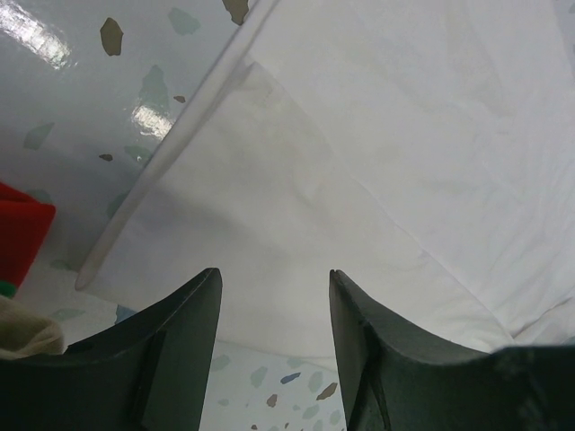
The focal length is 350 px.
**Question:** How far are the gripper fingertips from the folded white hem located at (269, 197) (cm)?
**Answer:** It's 6.4 cm.

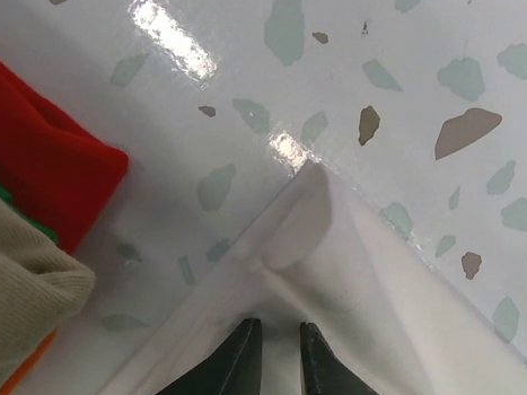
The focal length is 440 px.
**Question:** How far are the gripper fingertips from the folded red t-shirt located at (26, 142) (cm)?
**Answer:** It's 9.0 cm.

